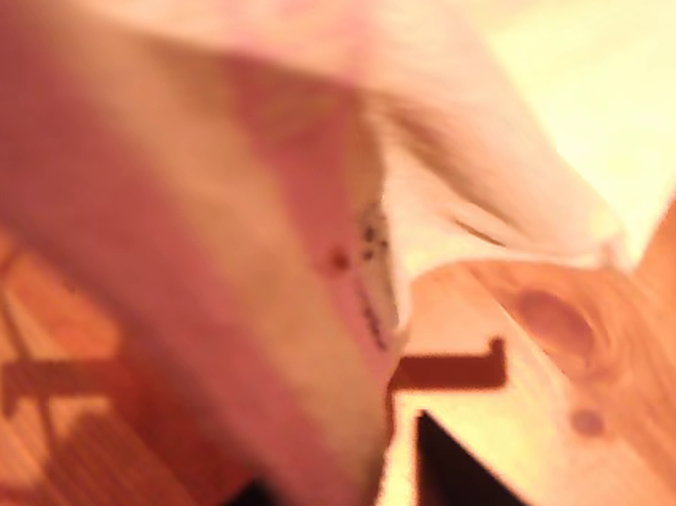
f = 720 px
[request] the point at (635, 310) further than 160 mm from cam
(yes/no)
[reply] Yes.
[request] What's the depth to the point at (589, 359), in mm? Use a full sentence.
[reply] In camera coordinates, the point at (589, 359) has a depth of 285 mm.
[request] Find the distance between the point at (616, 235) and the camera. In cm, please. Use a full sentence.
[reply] The range from the camera to the point at (616, 235) is 29.1 cm.
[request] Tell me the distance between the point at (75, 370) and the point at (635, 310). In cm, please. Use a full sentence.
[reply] The point at (75, 370) and the point at (635, 310) sit about 22.3 cm from each other.
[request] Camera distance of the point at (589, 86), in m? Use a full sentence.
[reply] In this image, the depth of the point at (589, 86) is roughly 0.300 m.
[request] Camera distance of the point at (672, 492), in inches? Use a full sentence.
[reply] The point at (672, 492) sits 10.9 in from the camera.
